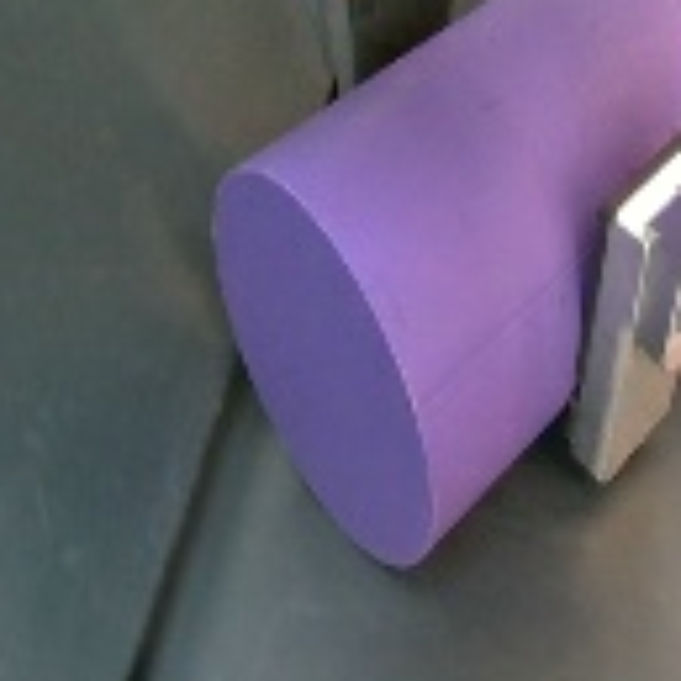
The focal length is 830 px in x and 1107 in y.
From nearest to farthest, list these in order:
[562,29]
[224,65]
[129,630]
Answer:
1. [129,630]
2. [562,29]
3. [224,65]

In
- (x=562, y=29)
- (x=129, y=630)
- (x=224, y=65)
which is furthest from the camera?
(x=224, y=65)

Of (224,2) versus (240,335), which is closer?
(240,335)

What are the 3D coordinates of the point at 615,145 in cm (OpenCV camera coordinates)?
(4.6, -2.4, 13.6)

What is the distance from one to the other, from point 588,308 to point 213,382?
0.210 ft

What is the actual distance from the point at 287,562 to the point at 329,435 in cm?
1.7

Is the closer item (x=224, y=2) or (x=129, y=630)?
(x=129, y=630)

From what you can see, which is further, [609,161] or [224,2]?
[224,2]

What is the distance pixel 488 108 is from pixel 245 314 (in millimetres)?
50

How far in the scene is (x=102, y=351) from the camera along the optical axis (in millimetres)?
133

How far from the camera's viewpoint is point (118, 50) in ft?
0.518

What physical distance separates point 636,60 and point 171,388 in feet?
0.295

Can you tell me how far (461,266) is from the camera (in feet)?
0.393

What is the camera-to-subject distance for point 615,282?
118 millimetres

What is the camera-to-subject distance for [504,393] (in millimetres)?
123

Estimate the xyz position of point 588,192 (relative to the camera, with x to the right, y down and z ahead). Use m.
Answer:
(0.040, -0.018, 0.131)

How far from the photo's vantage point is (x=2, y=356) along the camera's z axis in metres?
0.121

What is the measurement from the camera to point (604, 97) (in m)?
0.139

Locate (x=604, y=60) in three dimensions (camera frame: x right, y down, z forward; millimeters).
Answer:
(46, -36, 143)

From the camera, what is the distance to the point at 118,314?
0.452 ft

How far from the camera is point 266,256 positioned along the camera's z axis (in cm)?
13.6

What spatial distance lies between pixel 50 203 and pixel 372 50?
6.1 cm
